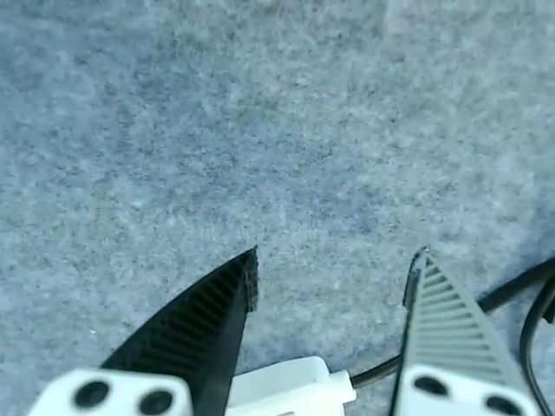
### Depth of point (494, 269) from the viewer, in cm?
13.8 cm

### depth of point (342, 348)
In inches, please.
6.0 in

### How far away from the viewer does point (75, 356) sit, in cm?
16.2 cm

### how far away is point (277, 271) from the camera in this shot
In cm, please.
14.3 cm

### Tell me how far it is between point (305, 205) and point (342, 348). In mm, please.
61 mm

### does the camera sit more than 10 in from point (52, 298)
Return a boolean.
false

